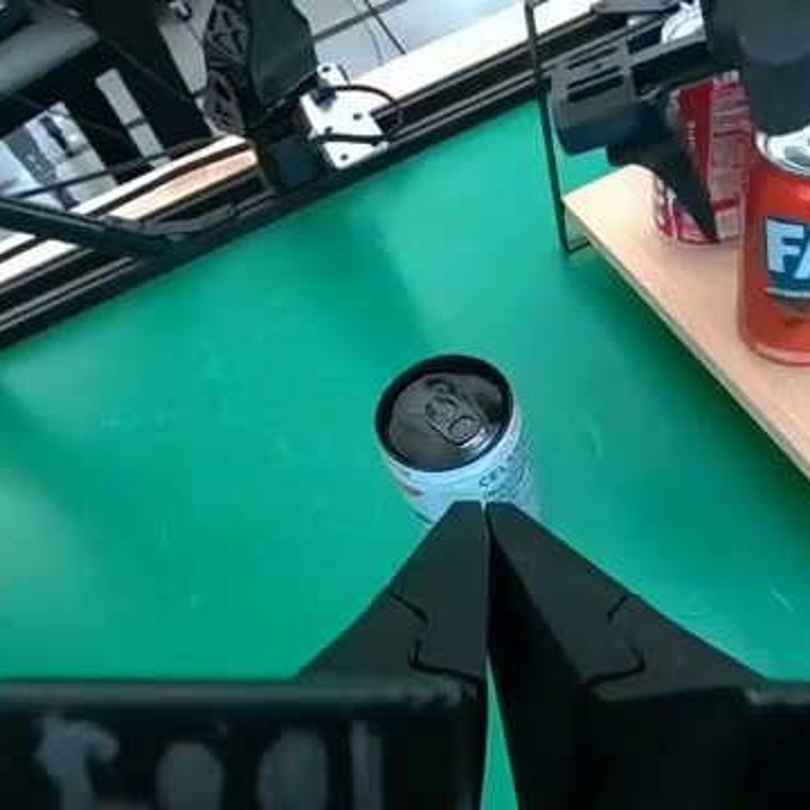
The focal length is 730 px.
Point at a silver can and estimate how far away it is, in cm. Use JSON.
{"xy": [448, 415], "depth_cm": 28.6}
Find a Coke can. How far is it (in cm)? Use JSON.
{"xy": [709, 102], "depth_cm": 36.7}
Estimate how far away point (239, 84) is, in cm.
56.7
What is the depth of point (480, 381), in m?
0.292
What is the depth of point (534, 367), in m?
0.489
